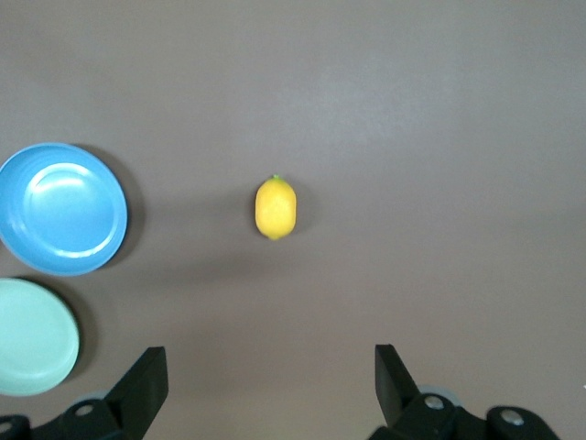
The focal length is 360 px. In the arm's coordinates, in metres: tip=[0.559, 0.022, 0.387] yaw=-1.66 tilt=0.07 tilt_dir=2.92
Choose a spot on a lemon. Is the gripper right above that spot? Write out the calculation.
Lemon: at (276, 208)
Spot straight below the gripper: (287, 220)
Error right in the image ~ -0.014 m
Error up in the image ~ 0.017 m
Image right, in the arm's axes = (cos(yaw), sin(yaw)) = (cos(-1.66), sin(-1.66)) = (-0.089, -0.996)
Image up, in the arm's axes = (-sin(yaw), cos(yaw)) = (0.996, -0.089)
Move = error right * image right + error up * image up = -0.014 * (-0.089, -0.996) + 0.017 * (0.996, -0.089) = (0.018, 0.012) m
New position = tip + move = (0.559, 0.022) + (0.018, 0.012) = (0.577, 0.034) m
Distance to move = sqrt(0.018**2 + 0.012**2) = 0.022 m
Lined up (within 0.02 m)? 0.022 >= 0.02, so no
